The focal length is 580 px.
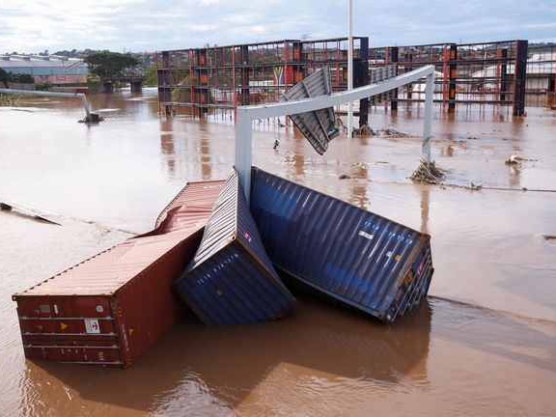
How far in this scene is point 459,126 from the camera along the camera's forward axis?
5813cm

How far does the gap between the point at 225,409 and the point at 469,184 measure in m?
22.2

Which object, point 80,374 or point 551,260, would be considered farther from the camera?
point 551,260

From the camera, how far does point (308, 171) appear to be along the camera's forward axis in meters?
34.7

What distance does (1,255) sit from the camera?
797 inches

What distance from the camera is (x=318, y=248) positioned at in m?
15.0

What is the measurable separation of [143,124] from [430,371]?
6048 centimetres

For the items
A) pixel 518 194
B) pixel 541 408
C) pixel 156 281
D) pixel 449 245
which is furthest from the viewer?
pixel 518 194

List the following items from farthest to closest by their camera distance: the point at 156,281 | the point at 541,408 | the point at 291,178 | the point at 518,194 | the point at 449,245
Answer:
the point at 291,178 > the point at 518,194 > the point at 449,245 > the point at 156,281 > the point at 541,408

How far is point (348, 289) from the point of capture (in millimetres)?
14452

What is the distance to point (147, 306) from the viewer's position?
505 inches

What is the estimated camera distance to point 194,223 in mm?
17137

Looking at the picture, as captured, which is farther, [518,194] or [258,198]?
[518,194]

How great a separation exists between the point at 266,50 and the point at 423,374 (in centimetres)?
5259

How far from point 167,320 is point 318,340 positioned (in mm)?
3606

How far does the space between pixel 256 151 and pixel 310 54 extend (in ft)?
57.9

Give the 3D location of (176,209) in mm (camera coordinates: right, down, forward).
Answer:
(-3366, 47, 19298)

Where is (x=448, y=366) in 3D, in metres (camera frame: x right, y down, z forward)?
(3.69, 3.42, 12.61)

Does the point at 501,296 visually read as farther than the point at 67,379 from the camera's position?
Yes

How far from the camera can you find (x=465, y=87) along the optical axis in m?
79.6

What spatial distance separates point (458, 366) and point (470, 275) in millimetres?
5394

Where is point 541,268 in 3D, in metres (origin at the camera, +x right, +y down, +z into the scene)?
(8.06, 1.85, 17.82)

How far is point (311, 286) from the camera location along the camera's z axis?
15.0 m
